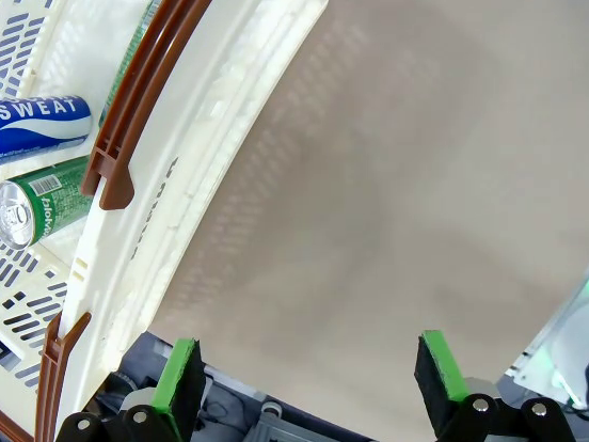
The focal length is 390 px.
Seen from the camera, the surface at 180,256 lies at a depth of 355 mm.
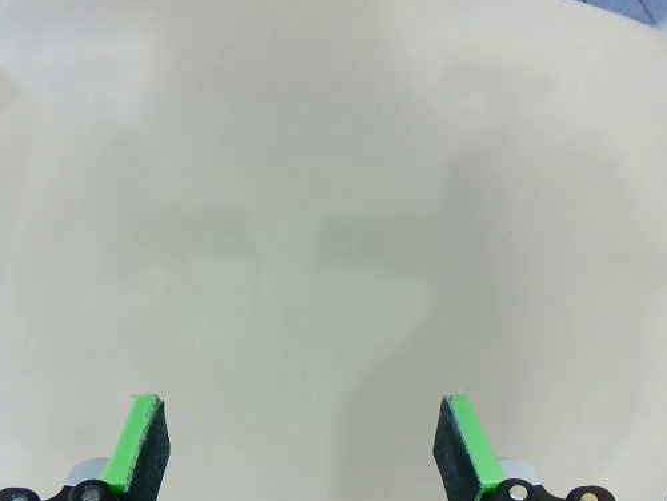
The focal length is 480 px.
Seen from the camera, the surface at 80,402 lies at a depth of 314 mm.
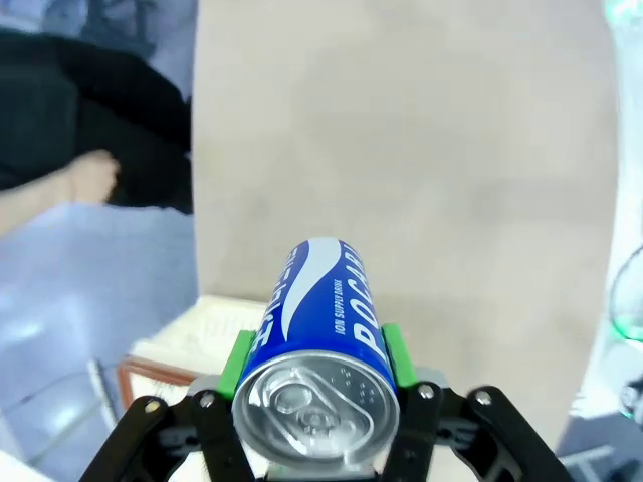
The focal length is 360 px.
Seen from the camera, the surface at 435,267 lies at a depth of 444 mm.
